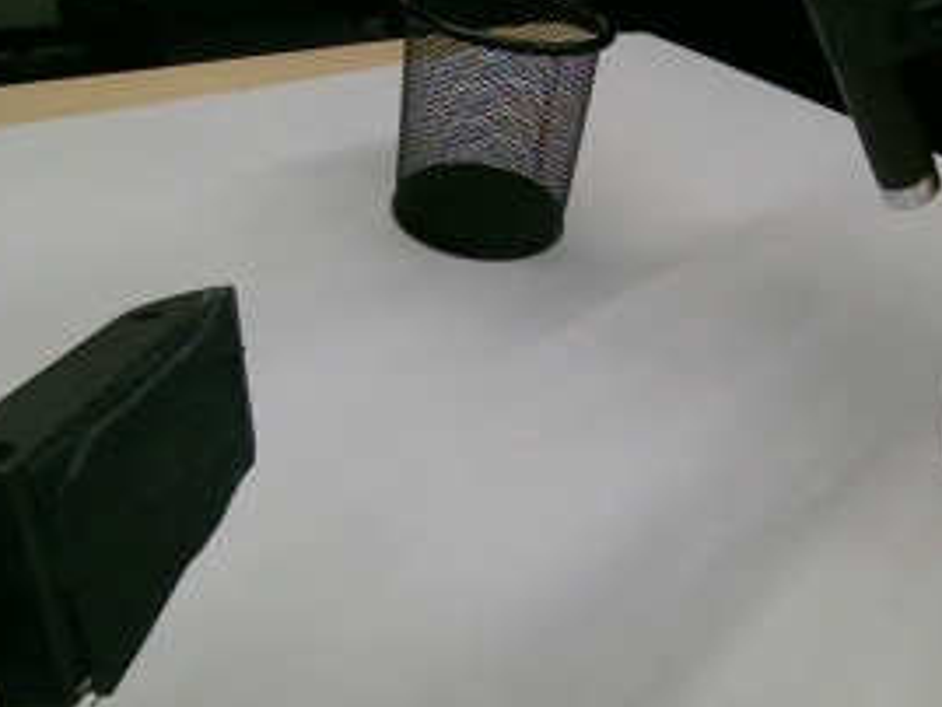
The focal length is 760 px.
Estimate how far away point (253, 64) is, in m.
0.53
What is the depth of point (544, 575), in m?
0.22
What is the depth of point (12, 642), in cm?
6.2
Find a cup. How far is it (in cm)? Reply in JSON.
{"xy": [506, 40], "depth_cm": 28.1}
